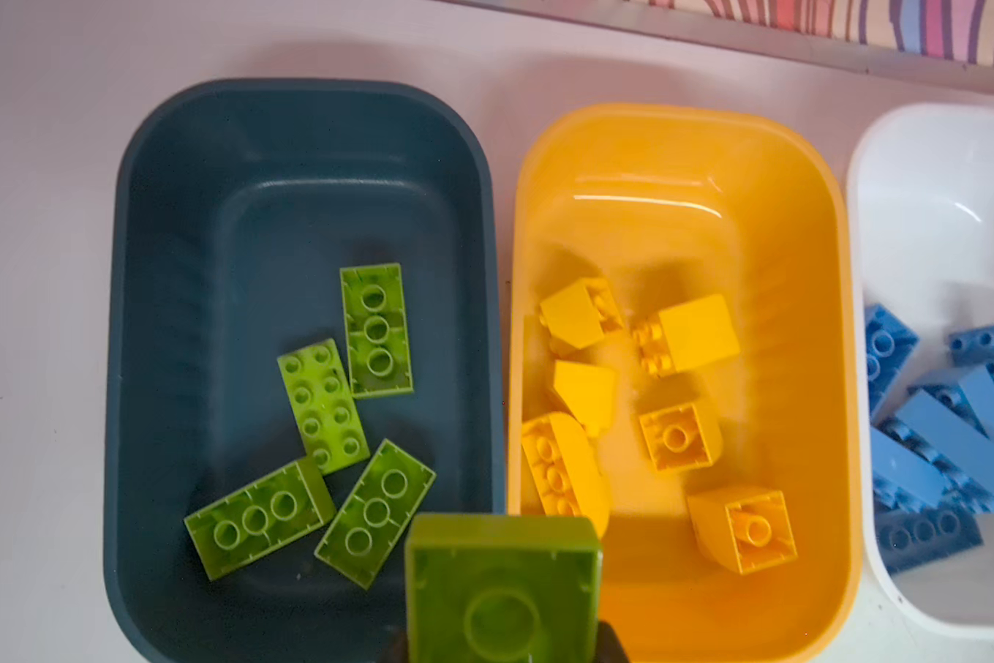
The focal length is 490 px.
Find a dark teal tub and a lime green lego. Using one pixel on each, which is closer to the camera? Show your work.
Dark teal tub: at (284, 181), depth: about 27.8 cm
Lime green lego: at (273, 511), depth: about 24.2 cm
Compare the depths: 24.2 < 27.8
Answer: lime green lego
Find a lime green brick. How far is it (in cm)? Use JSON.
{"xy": [396, 480], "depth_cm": 25.7}
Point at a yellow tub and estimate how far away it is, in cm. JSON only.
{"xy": [683, 203], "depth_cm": 29.7}
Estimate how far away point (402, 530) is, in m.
0.250
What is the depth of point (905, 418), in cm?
27.0
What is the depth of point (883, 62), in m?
0.346
